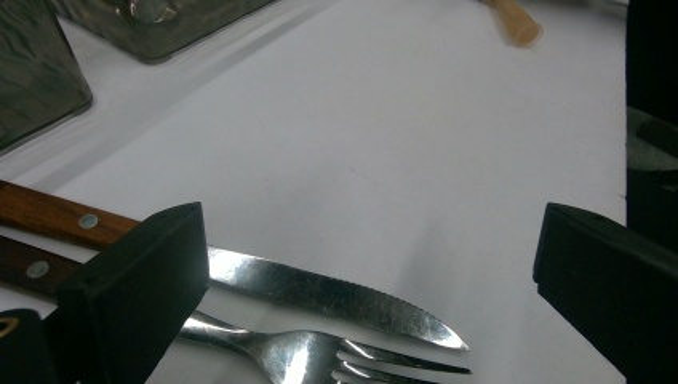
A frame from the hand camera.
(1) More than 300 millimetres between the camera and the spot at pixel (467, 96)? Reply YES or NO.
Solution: NO.
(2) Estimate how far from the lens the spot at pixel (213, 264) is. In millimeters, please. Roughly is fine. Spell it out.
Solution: One hundred thirty-one millimetres.
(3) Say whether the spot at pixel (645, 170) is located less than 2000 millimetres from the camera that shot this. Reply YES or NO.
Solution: YES.
